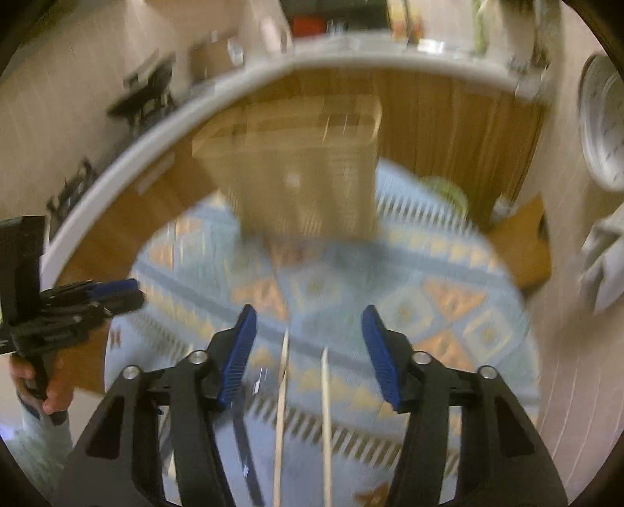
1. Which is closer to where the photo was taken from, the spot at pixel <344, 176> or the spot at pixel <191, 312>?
spot at pixel <344, 176>
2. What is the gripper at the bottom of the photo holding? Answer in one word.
Nothing
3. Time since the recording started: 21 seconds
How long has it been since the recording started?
It has been 21 seconds since the recording started.
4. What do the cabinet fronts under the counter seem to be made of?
They seem to be made of wood.
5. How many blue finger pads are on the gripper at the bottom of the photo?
There are two blue finger pads.
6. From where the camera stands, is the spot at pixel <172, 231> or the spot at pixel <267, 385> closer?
spot at pixel <267, 385>
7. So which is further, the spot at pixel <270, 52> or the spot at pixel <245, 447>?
spot at pixel <270, 52>
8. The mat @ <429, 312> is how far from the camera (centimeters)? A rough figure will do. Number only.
23
